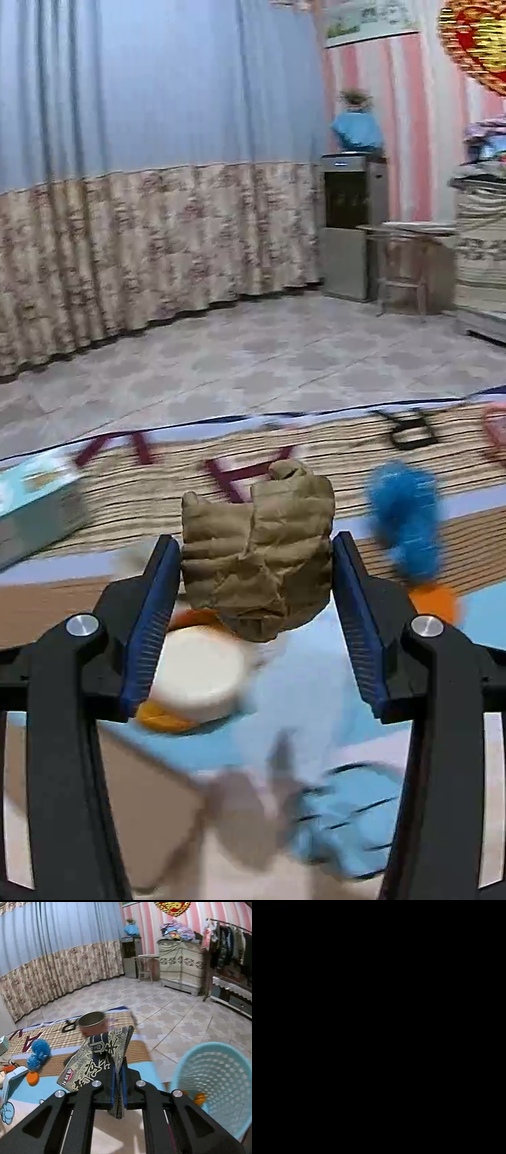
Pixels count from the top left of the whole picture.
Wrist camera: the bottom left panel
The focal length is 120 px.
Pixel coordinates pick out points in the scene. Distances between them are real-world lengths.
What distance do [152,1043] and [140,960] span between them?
211.6 centimetres

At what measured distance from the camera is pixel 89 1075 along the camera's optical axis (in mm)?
139

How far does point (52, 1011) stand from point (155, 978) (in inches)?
84.00

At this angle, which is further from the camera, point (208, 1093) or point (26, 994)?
point (26, 994)

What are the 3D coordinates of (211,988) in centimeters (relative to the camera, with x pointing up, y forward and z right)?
(64.5, 151.7, 142.2)

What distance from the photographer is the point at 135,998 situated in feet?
5.570

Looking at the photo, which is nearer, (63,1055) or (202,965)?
(63,1055)

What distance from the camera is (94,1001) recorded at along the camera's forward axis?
175.0 centimetres

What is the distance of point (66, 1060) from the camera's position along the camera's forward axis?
0.864 ft

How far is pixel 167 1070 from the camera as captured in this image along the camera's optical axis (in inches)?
29.74

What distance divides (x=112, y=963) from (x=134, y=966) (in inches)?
22.08

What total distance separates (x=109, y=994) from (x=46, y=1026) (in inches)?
63.85

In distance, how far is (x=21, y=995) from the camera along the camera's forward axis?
59.45 inches

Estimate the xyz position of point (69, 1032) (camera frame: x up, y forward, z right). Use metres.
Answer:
(-0.015, 0.373, -0.192)

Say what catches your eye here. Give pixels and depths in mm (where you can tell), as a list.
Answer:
- light blue mesh basket (216, 1088)
- printed snack wrapper (98, 1055): 148 mm
- orange lid (32, 1078): 213 mm

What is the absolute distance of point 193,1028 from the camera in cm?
107.6

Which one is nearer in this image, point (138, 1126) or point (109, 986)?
point (138, 1126)

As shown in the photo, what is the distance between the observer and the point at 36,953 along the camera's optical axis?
1381 mm
